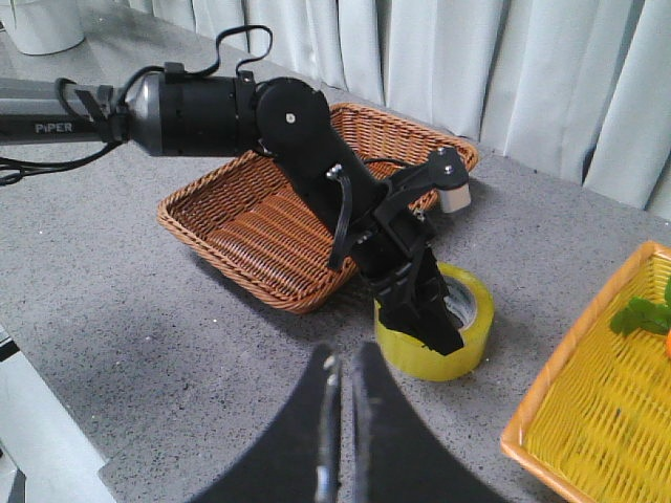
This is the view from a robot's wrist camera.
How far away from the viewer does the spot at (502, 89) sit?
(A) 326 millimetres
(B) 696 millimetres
B
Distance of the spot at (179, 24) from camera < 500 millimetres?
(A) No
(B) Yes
A
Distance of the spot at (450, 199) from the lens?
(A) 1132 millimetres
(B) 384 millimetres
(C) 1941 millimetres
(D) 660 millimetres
B
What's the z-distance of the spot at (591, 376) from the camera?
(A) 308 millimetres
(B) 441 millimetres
B
